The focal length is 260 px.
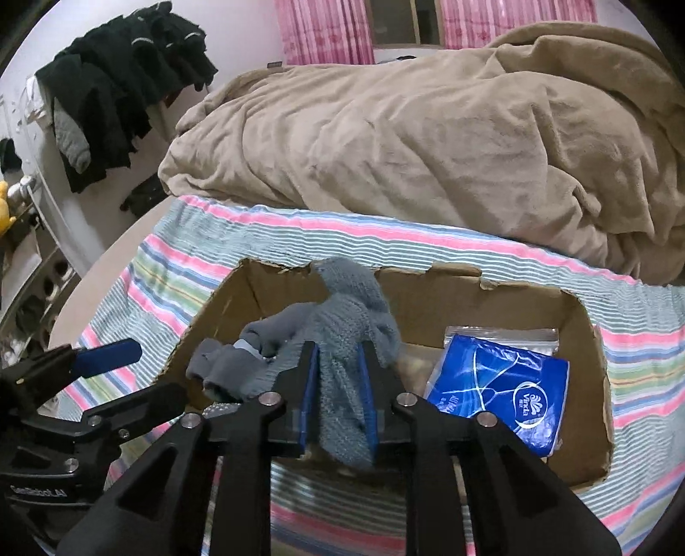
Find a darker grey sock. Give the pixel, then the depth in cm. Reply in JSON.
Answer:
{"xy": [231, 367], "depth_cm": 12.8}

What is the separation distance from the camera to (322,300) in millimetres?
196

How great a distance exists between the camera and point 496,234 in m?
0.232

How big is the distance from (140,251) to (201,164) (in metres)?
0.256

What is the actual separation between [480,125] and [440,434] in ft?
0.889

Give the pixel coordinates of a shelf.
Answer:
[34,265]

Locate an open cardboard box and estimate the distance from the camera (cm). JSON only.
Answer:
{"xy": [492, 308], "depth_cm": 14.9}

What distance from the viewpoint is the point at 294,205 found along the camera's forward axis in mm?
361

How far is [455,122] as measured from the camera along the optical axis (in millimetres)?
218

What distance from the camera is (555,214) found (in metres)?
0.188

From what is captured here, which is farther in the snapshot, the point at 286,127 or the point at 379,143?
the point at 286,127

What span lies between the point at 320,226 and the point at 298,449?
24.7 centimetres

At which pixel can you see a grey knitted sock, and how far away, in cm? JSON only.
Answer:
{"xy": [342, 324], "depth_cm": 12.5}

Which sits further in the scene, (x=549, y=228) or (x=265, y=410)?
(x=549, y=228)

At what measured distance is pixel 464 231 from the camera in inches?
9.62

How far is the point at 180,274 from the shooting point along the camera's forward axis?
29.4 cm

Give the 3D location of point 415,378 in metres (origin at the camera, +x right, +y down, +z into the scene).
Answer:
(0.054, 0.069, 0.172)

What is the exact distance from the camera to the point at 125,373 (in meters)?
0.211

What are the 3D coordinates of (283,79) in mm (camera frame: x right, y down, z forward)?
(-140, -513, 519)

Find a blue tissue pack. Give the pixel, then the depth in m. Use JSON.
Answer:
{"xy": [501, 385], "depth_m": 0.105}

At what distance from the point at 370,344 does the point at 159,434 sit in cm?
18.7

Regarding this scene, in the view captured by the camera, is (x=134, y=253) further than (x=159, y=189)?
No
